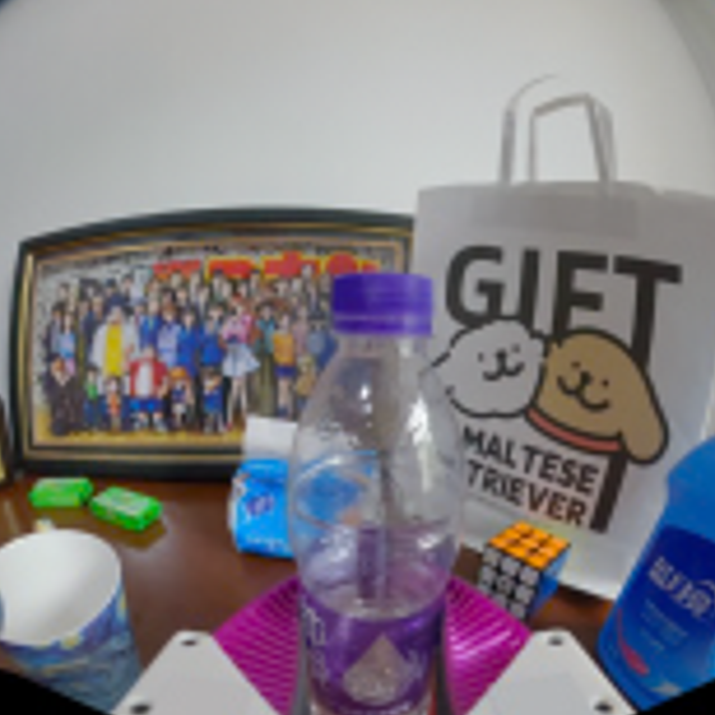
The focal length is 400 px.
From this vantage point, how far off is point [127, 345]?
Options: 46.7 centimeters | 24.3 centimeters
46.7 centimeters
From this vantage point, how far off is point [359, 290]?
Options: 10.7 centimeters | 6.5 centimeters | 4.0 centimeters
10.7 centimeters
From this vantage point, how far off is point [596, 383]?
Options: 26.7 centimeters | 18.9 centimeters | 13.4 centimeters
26.7 centimeters
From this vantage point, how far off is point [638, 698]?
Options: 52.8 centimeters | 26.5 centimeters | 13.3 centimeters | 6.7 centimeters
13.3 centimeters
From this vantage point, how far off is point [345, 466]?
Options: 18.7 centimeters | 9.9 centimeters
9.9 centimeters
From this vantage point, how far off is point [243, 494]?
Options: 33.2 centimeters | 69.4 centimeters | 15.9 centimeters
33.2 centimeters
